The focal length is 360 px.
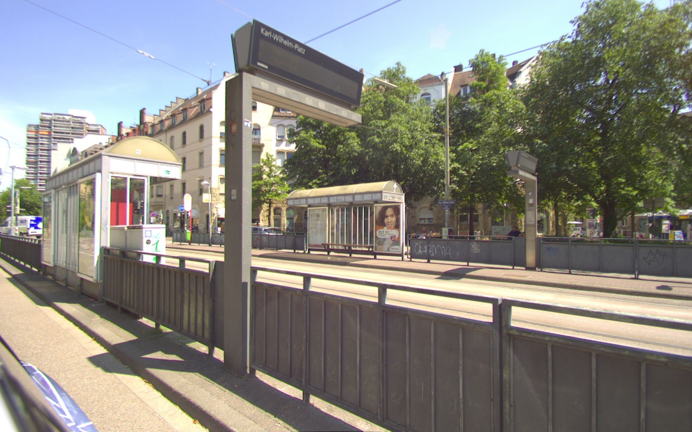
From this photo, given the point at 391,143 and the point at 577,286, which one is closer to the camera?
the point at 577,286

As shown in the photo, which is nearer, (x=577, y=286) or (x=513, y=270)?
(x=577, y=286)

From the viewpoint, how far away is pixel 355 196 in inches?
522

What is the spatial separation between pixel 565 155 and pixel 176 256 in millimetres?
17910

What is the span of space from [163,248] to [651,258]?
1071cm

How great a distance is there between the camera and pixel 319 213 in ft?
53.4

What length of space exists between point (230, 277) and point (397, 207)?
6.54 meters

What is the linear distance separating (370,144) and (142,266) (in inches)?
835

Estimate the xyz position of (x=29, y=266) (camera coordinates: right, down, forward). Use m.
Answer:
(-9.71, 1.58, 11.23)

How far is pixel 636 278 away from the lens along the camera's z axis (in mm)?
8806

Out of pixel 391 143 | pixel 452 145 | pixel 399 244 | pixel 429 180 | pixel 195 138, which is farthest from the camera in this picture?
pixel 195 138

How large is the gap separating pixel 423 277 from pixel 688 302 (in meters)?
5.41

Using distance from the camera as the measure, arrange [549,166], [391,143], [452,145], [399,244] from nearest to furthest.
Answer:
1. [399,244]
2. [549,166]
3. [391,143]
4. [452,145]

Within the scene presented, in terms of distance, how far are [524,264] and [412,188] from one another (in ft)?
44.0

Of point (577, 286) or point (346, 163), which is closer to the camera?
point (577, 286)

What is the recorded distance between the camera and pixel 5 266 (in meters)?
12.6

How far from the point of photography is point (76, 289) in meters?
7.23

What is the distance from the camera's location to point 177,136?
50.6 meters

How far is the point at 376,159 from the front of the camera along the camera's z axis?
2395 cm

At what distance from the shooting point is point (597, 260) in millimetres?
9414

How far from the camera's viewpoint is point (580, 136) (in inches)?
645

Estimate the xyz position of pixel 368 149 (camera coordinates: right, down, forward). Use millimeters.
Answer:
(2073, -4676, 26310)

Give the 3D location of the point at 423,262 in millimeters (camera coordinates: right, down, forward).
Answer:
(2935, 1663, 12706)
